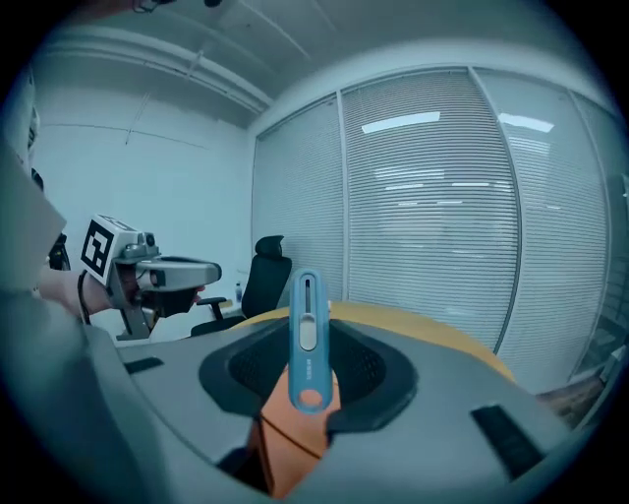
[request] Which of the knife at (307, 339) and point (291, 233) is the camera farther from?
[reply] Point (291, 233) is deeper.
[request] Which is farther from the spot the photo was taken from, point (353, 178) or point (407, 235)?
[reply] point (353, 178)
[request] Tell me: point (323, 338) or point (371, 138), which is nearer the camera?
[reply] I'd say point (323, 338).
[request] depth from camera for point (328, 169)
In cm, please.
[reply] That's 106 cm.
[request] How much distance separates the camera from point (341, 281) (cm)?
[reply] Point (341, 281) sits about 106 cm away.
